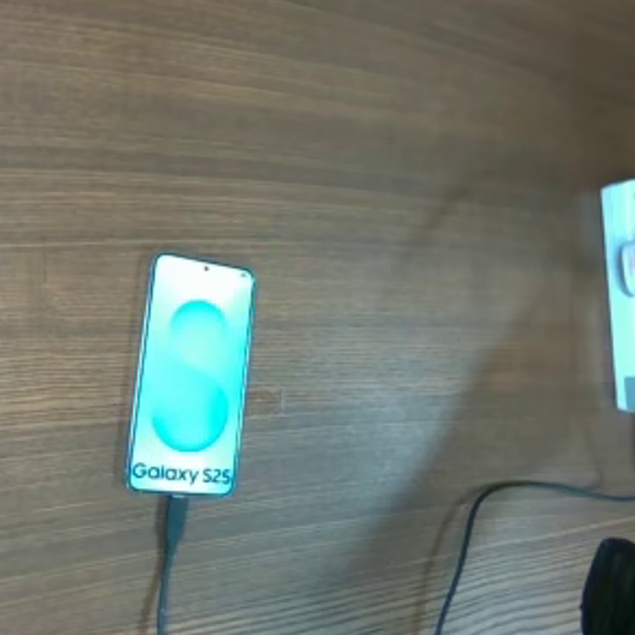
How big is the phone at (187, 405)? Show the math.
True span: about 14.6 cm
Edge pixels: (178, 495), (204, 260)
Span in pixels = sqrt((204 - 178)^2 + (495 - 260)^2) = 236 px
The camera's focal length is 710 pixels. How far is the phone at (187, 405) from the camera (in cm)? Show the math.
Distance = focal length * true span / span in pixels = 710 * 14.6 / 236 = 43.9 cm
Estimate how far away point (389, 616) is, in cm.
49.5
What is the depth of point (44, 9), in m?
0.426
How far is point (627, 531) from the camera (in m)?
0.612
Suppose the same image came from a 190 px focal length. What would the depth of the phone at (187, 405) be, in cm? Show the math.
Distance = focal length * true span / span in pixels = 190 * 14.6 / 236 = 11.8 cm
